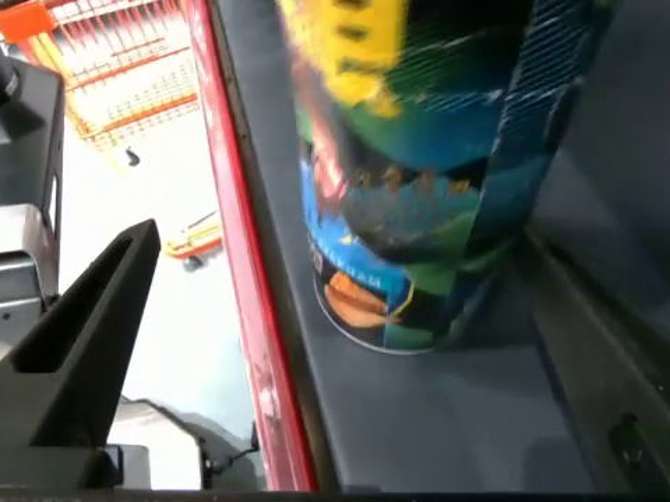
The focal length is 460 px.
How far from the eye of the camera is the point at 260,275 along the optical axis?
0.662ft

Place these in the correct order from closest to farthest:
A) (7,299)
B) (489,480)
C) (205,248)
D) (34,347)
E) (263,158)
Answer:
(34,347)
(489,480)
(263,158)
(7,299)
(205,248)

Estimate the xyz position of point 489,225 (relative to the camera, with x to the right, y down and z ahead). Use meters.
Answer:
(0.036, -0.006, 0.111)

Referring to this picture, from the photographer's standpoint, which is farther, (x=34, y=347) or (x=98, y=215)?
(x=98, y=215)

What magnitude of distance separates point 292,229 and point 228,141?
0.212 feet

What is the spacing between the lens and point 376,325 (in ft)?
0.517

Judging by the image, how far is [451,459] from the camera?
16.9 centimetres

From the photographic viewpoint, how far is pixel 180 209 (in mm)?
1284

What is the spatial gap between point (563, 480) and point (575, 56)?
5.75 inches

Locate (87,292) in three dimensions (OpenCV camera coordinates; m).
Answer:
(-0.052, 0.009, 0.092)

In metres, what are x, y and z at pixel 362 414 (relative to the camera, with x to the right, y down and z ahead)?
(0.010, 0.064, 0.178)

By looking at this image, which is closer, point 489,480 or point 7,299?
point 489,480

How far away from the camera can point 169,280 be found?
125.2 cm

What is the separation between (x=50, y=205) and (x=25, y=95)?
130mm

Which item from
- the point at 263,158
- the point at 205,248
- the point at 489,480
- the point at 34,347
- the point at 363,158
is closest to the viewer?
the point at 34,347

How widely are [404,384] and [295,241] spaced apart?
79 mm

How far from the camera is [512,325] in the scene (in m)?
0.195

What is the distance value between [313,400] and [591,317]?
0.382 feet

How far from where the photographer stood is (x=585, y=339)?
0.312 feet

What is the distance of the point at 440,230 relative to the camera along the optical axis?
0.363 feet

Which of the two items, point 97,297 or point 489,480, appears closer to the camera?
point 97,297

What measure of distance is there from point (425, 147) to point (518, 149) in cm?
1.9

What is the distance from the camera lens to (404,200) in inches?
4.10
